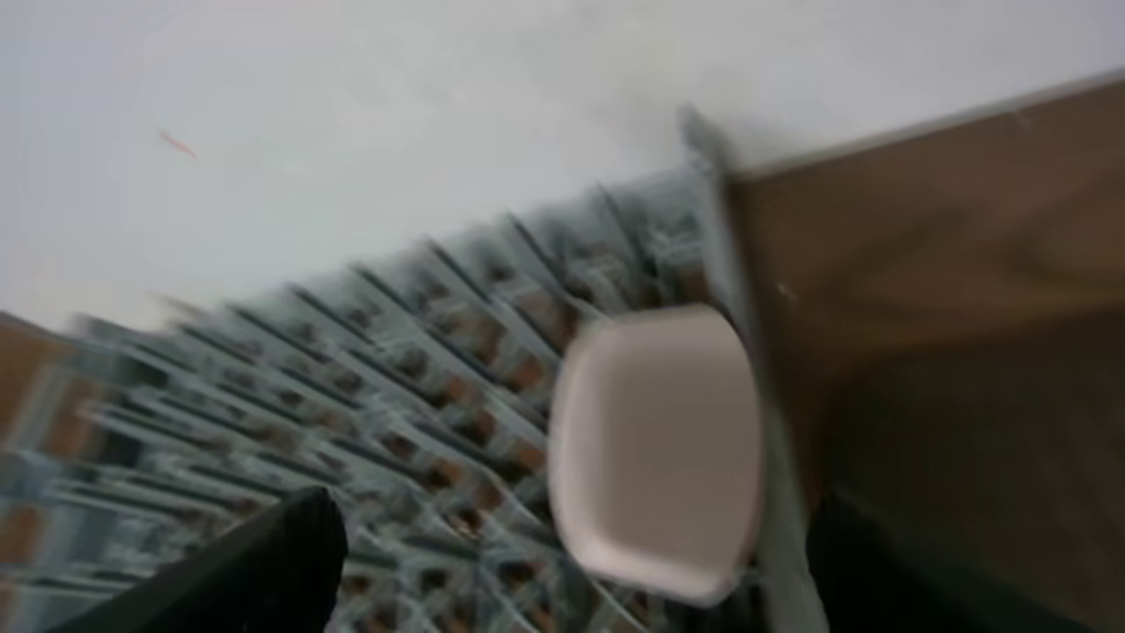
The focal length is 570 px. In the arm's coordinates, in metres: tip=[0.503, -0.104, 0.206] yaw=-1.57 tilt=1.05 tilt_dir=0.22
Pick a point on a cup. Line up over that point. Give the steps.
Cup: pixel (660, 449)
Spot straight below the gripper: (690, 596)
Error right in the image ≈ -0.002 m
Error up in the image ≈ 0.044 m
Image right, in the arm's axes = (cos(yaw), sin(yaw)) = (cos(-1.57), sin(-1.57)) = (0.001, -1.000)
Image up, in the arm's axes = (-sin(yaw), cos(yaw)) = (1.000, 0.001)
Move = error right × image right + error up × image up = -0.002 × (0.001, -1.000) + 0.044 × (1.000, 0.001) = (0.044, 0.002) m
Target = tip + move = (0.503, -0.104) + (0.044, 0.002) = (0.547, -0.102) m
Length of the move = √(0.044² + 0.002²) = 0.044 m
Lined up to begin with (within 0.02 m)? 0.044 ≥ 0.02, so no
